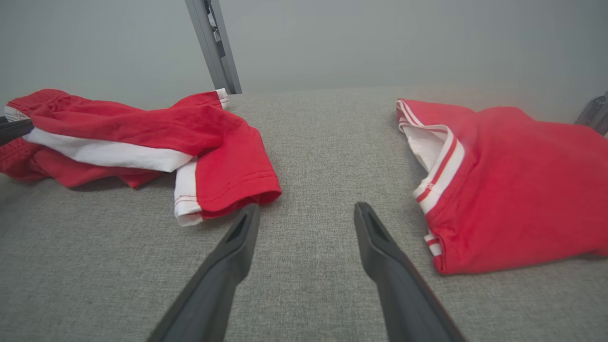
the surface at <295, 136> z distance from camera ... 24.7 centimeters
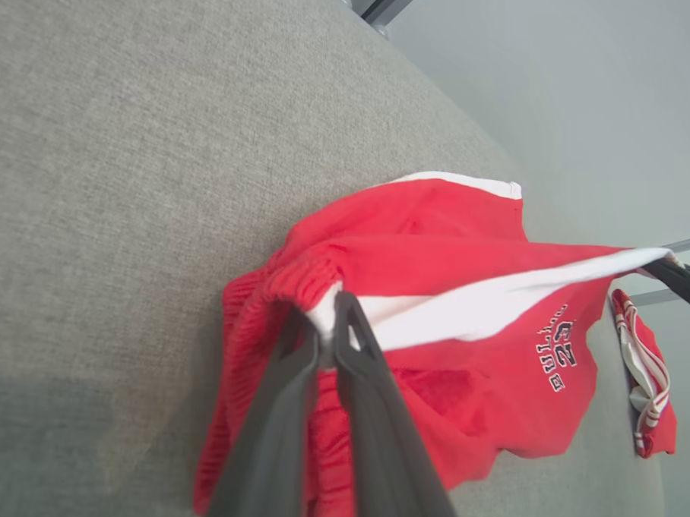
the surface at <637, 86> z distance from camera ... 62.9 centimeters
